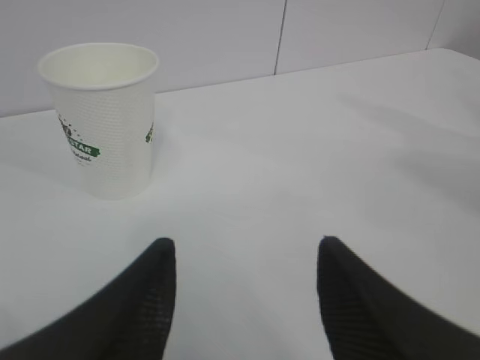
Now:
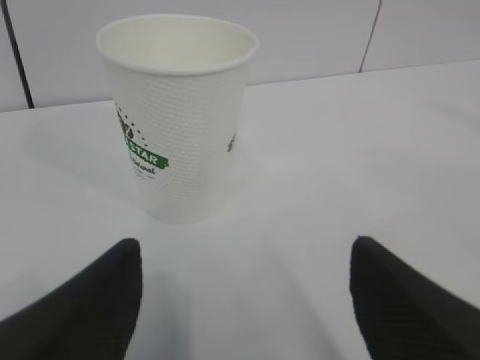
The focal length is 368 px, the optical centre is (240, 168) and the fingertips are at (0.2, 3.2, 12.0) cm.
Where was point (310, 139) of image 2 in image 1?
[225, 130]
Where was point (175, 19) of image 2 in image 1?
[98, 46]
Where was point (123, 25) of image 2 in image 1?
[58, 54]
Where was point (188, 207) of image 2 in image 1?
[120, 185]
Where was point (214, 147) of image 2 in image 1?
[133, 138]
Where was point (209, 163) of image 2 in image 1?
[132, 150]
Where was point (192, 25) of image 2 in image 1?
[111, 50]
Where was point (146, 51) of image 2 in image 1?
[78, 71]
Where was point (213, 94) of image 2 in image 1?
[126, 101]
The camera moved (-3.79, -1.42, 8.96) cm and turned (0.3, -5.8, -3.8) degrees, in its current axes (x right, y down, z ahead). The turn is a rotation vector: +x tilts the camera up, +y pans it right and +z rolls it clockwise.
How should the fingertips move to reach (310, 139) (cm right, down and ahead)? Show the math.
Same point in image 1: (225, 130)
Lens distortion: small
Corrected for the turn = (225, 130) rotated by (-0.3, 5.8, 3.8) degrees = (265, 132)
Parallax in x = 265 − 310 = -45 px
Pixels from centre = 265 − 240 = 25 px
Depth = (focal length × move right − pixels from centre × move ahead) ÷ parallax = (368 × (-3.79) − 25 × 8.96) ÷ (-45) = (-1394.72 − 224) ÷ (-45) = -1618.72 ÷ (-45) = 36.0 cm
Right of the camera = (x − centre x) × depth ÷ focal length = (310 − 240) × 36.0 ÷ 368 = 6.8 cm
Down from the camera = (y − centre y) × depth ÷ focal length = (139 − 168) × 36.0 ÷ 368 = -2.8 cm
Offset = (right, down, depth) − fingertips = (6.8, -2.8, 36.0) − (0.2, 3.2, 12.0) = (6.6, -6.0, 24.0) cm
Between the fingers? no
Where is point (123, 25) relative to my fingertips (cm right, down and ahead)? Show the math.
Same point in image 1: (58, 54)
Lens distortion: small
Corrected for the turn = (58, 54) rotated by (-0.3, 5.8, 3.8) degrees = (110, 51)
Parallax in y = 51 − 25 = 26 px
Pixels from centre = 51 − 168 = -117 px
Depth = (focal length × move down − pixels from centre × move ahead) ÷ parallax = (368 × (-1.42) − (-117) × 8.96) ÷ 26 = (-522.56 − (-1048.32)) ÷ 26 = 525.76 ÷ 26 = 20.2 cm
Right of the camera = (x − centre x) × depth ÷ focal length = (123 − 240) × 20.2 ÷ 368 = -6.4 cm
Down from the camera = (y − centre y) × depth ÷ focal length = (25 − 168) × 20.2 ÷ 368 = -7.8 cm
Offset = (right, down, depth) − fingertips = (-6.4, -7.8, 20.2) − (0.2, 3.2, 12.0) = (-6.6, -11.0, 8.2) cm
Between the fingers? no
